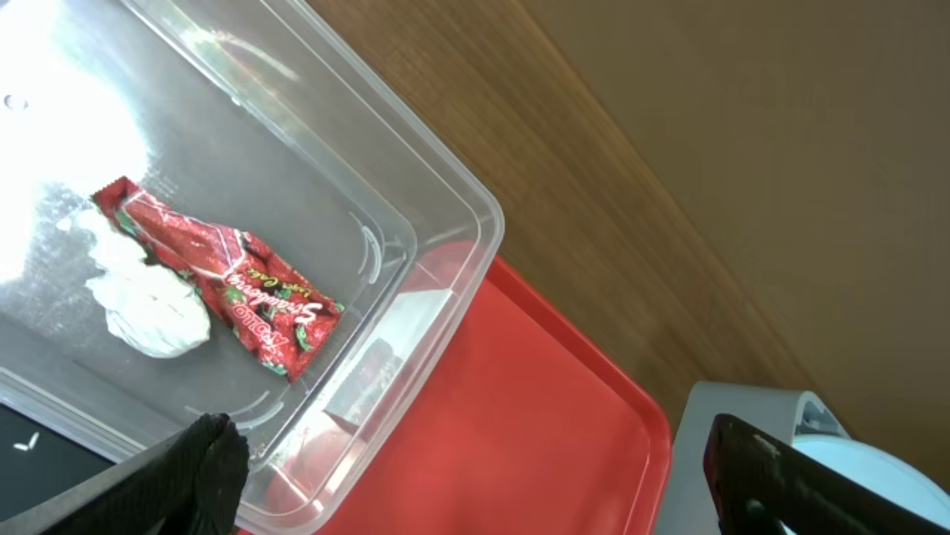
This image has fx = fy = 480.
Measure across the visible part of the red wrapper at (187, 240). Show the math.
Physical size ≈ 13.4 cm
Edge pixels: (115, 181), (318, 348)
Size in the image = √((318 − 115)² + (348 − 181)²) = 263 px
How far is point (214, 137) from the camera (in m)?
0.28
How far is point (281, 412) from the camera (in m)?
0.28
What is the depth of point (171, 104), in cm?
27.3
